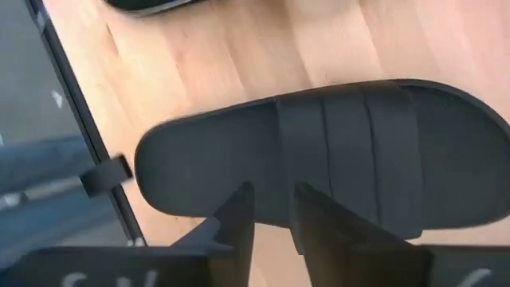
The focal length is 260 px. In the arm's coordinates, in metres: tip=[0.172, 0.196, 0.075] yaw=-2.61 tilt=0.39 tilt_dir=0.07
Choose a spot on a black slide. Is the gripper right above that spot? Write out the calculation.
Black slide: pixel (335, 155)
Where the gripper would land: (297, 164)
Error right in the picture: about 0.021 m
Error up in the picture: about 0.006 m
Picture right, in the arm's axes = (cos(yaw), sin(yaw)) = (cos(-2.61), sin(-2.61)) = (-0.862, -0.507)
Picture up, in the arm's axes = (-sin(yaw), cos(yaw)) = (0.507, -0.862)
Move = error right * picture right + error up * picture up = 0.021 * (-0.862, -0.507) + 0.006 * (0.507, -0.862) = (-0.015, -0.016) m
Goal = tip + move = (0.172, 0.196) + (-0.015, -0.016) = (0.157, 0.180) m
Length of the move = sqrt((-0.015)^2 + (-0.016)^2) = 0.022 m
Lined up (within 0.02 m)? 0.022 >= 0.02, so no
